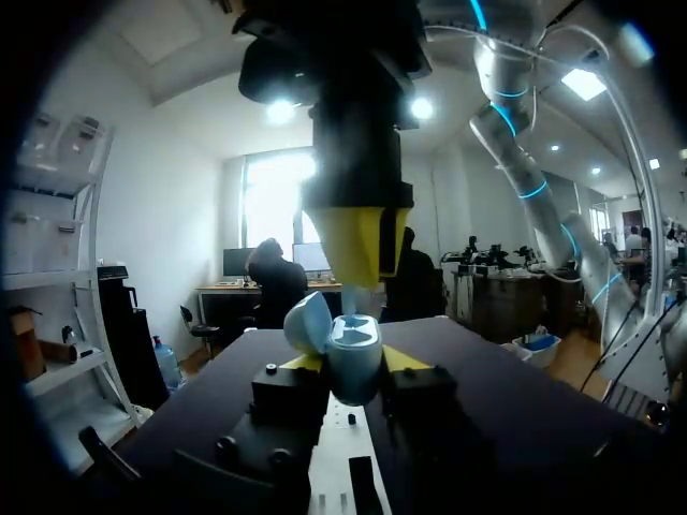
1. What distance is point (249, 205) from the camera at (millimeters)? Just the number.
2785
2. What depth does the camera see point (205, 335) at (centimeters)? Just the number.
156.5
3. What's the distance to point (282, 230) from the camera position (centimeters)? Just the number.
282.9
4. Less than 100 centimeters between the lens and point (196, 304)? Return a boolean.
False
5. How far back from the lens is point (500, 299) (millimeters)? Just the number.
1566
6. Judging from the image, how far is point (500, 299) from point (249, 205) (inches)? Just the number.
122.0
